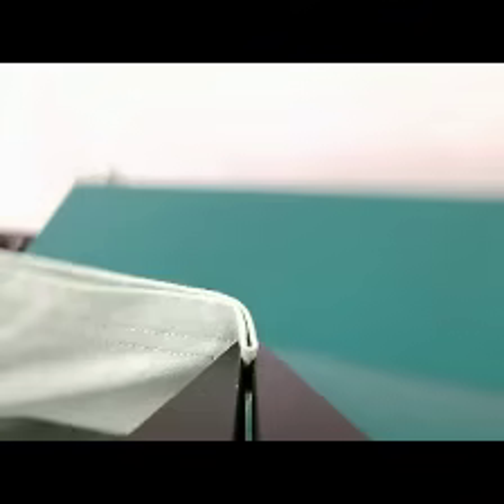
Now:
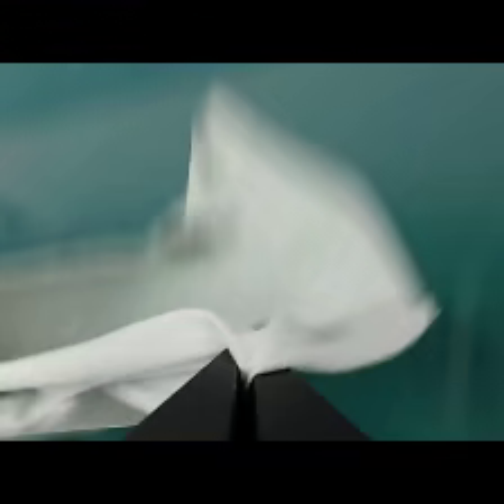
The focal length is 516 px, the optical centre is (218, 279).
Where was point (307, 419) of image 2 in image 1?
on the gripper
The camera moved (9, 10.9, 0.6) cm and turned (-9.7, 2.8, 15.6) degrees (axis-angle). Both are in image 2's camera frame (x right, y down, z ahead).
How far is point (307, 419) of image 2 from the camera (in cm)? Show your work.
Match in image 1: it moves with the camera, so can't triangulate
Depth ~ 11.9 cm
